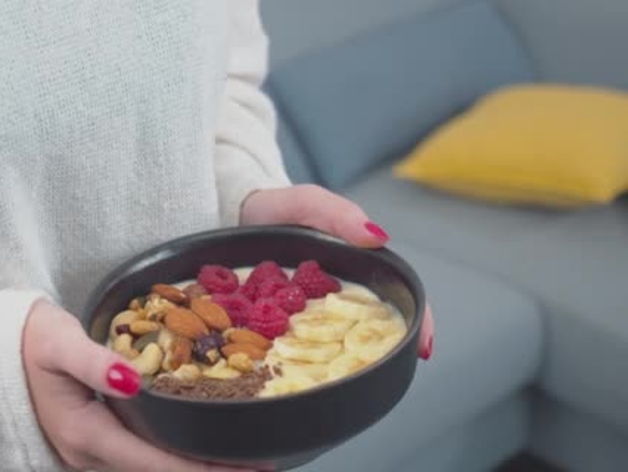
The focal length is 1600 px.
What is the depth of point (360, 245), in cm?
78.2
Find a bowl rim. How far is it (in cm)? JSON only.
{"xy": [267, 230], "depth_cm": 80.2}
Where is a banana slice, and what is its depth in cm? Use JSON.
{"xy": [305, 350], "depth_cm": 73.3}
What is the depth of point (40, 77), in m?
0.70
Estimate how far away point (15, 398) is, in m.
0.71
